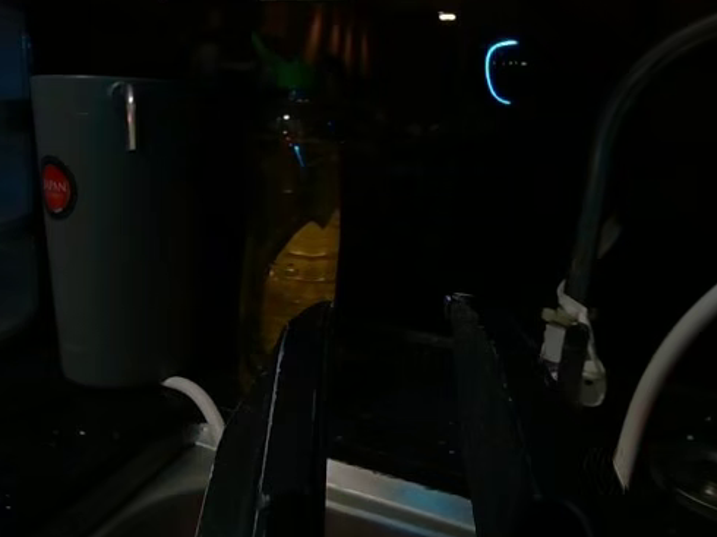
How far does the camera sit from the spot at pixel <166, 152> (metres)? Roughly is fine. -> Approximately 0.43 m
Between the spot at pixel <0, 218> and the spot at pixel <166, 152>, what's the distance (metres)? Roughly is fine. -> Approximately 0.19 m
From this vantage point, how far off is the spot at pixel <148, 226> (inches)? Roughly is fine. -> Approximately 17 in
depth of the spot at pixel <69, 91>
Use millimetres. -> Approximately 400 mm
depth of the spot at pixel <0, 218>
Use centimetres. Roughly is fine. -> Approximately 50 cm
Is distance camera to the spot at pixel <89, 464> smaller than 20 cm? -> No
